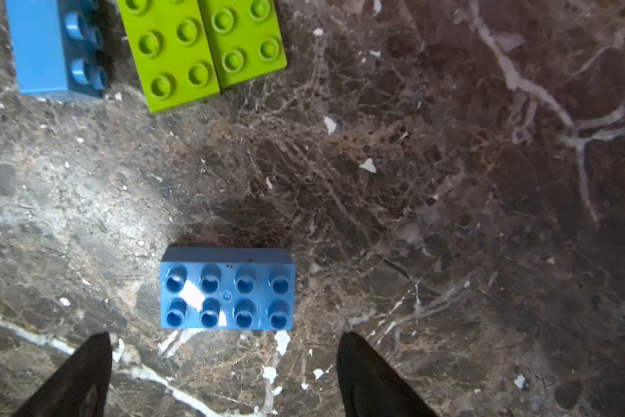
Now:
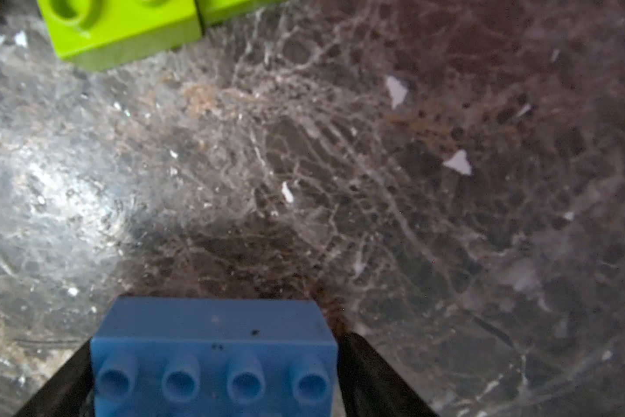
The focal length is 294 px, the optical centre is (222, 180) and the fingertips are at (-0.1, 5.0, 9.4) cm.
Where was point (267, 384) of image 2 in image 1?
[256, 285]
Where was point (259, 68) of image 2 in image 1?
[252, 112]
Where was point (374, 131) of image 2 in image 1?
[318, 147]
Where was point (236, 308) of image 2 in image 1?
[239, 250]
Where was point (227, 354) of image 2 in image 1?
[234, 270]
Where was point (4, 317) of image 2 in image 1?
[97, 260]
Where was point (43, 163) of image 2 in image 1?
[127, 166]
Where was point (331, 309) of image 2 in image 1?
[296, 254]
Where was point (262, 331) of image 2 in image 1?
[254, 259]
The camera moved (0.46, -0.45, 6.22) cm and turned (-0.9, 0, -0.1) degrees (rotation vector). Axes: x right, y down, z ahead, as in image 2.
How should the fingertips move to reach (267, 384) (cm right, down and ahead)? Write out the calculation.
In image 1: (256, 285)
Lens distortion: small
Corrected for the turn = (256, 285) rotated by (0.9, 0, 0.1) degrees = (256, 280)
Shift in y = 280 - 384 = -104 px
Pixels from centre = 280 - 180 = 100 px
Depth = (focal length × move down - pixels from centre × move ahead) / shift = (294 × (-0.45) - 100 × 6.22) / (-104) = (-132.3 - 622) / (-104) = -754.3 / (-104) = 7.3 cm
Right of the camera ≈ 1.1 cm
Down from the camera ≈ 4.7 cm
From the fingertips = (right, down, depth) - fingertips = (1.1, 4.7, 7.3) - (-0.1, 5.0, 9.4) = (1.2, -0.3, -2.1) cm
Between the fingers? maybe
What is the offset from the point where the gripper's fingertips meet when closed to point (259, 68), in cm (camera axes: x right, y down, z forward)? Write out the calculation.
In image 1: (252, 112)
Lens distortion: small
Corrected for the turn = (252, 112) rotated by (0.9, 0, 0.1) degrees = (252, 107)
Shift in y = 107 - 68 = 39 px
Pixels from centre = 107 - 180 = -73 px
Depth = (focal length × move down - pixels from centre × move ahead) / shift = (294 × (-0.45) - (-73) × 6.22) / 39 = (-132.3 - (-454.06)) / 39 = 321.76 / 39 = 8.3 cm
Right of the camera ≈ 1.0 cm
Down from the camera ≈ -3.0 cm
From the fingertips = (right, down, depth) - fingertips = (1.0, -3.0, 8.3) - (-0.1, 5.0, 9.4) = (1.1, -8.0, -1.1) cm
Between the fingers? no
